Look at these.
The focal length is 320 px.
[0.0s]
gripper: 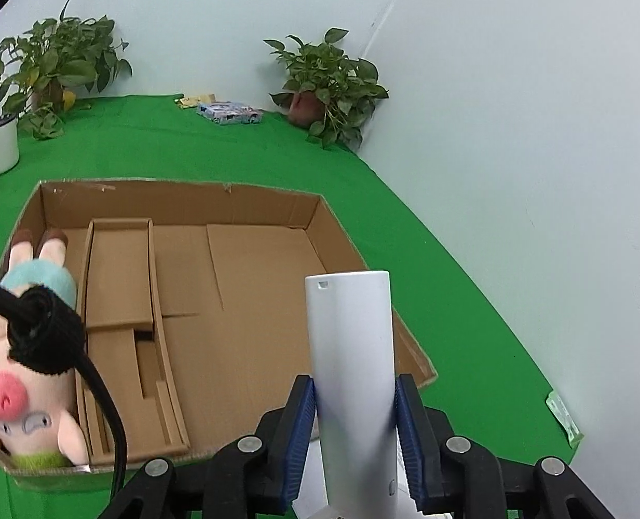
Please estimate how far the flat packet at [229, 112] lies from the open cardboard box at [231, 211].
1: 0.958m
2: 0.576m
2: 0.576m

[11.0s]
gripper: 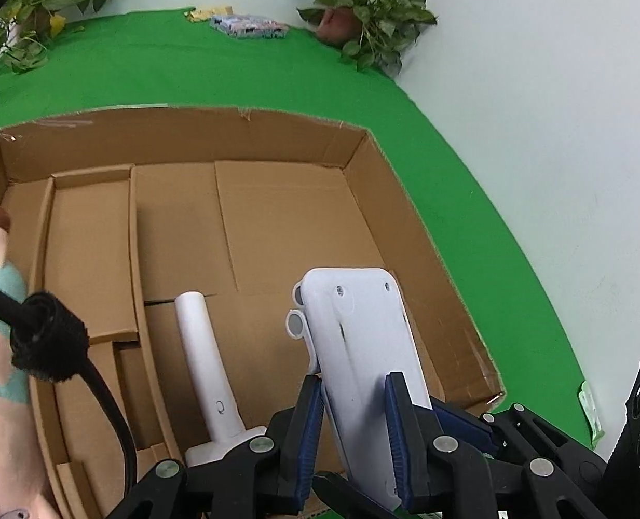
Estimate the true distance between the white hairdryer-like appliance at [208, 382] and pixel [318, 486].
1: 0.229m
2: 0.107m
2: 0.107m

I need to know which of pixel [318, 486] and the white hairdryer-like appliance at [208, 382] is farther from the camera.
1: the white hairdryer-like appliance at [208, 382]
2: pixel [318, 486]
1: the white hairdryer-like appliance at [208, 382]

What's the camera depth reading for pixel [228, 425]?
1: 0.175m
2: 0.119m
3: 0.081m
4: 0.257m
1: 0.175m

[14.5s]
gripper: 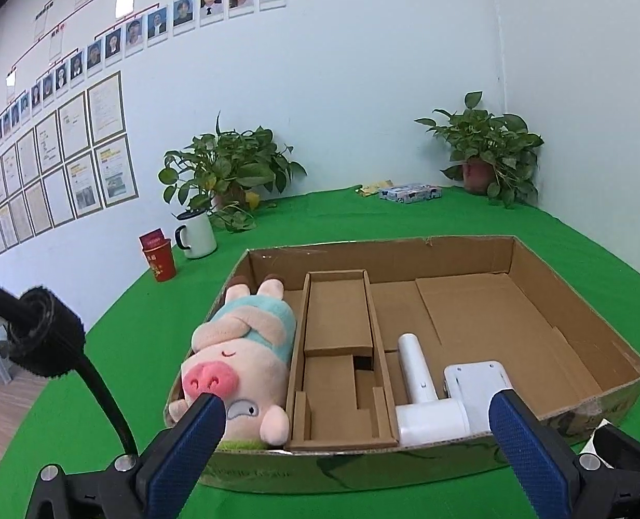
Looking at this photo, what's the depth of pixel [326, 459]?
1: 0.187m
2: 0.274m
1: 0.187m

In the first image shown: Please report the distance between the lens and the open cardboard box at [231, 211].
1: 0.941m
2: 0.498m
2: 0.498m

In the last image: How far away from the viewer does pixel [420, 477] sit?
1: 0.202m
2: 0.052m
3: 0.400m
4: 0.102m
1: 0.202m

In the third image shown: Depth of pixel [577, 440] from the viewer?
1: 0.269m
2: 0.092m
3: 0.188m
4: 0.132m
3: 0.188m

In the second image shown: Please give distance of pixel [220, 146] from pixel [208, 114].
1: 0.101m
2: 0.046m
2: 0.046m

